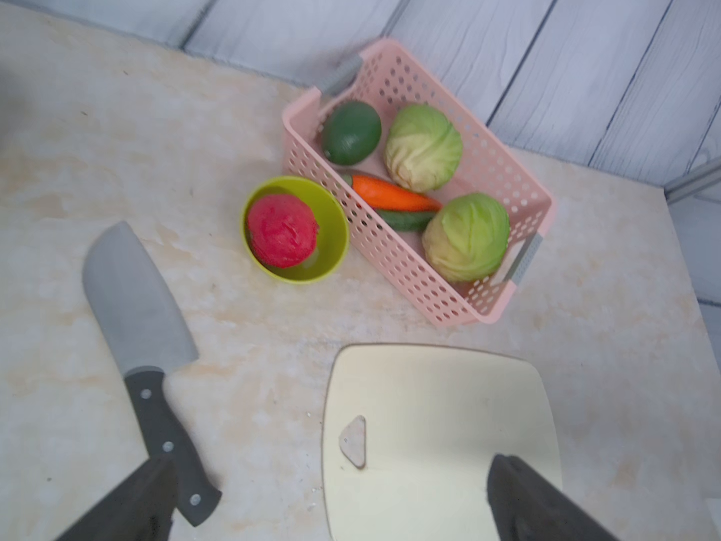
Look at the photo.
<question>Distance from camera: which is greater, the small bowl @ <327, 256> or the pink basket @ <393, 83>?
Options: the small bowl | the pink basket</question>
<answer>the pink basket</answer>
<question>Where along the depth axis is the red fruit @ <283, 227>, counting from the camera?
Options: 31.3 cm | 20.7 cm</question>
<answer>31.3 cm</answer>
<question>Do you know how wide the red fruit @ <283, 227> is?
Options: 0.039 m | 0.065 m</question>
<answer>0.065 m</answer>
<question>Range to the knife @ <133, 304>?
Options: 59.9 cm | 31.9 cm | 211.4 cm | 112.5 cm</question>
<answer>31.9 cm</answer>
